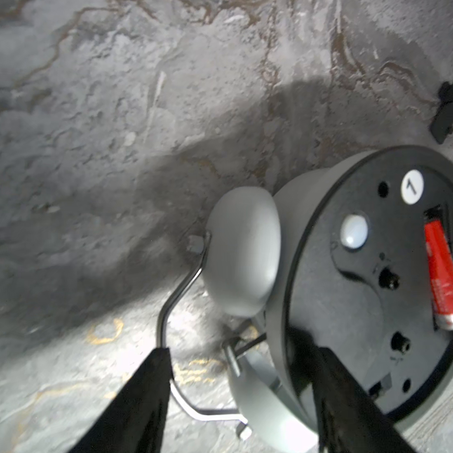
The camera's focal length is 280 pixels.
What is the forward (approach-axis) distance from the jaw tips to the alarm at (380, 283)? 2 cm
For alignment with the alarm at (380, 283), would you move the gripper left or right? right
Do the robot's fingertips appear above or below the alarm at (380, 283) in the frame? below
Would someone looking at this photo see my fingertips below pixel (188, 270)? yes
